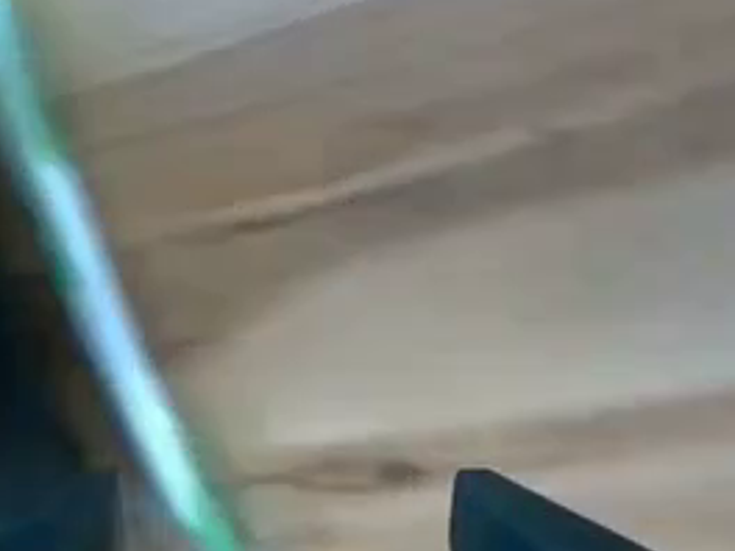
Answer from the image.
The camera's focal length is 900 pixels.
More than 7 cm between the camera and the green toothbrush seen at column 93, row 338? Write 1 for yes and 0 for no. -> 1
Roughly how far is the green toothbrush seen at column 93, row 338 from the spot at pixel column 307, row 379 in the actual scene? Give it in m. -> 0.04 m.
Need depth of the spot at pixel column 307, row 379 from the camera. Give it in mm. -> 162 mm.
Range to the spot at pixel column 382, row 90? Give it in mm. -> 145 mm.
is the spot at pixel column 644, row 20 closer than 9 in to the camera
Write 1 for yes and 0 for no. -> 1
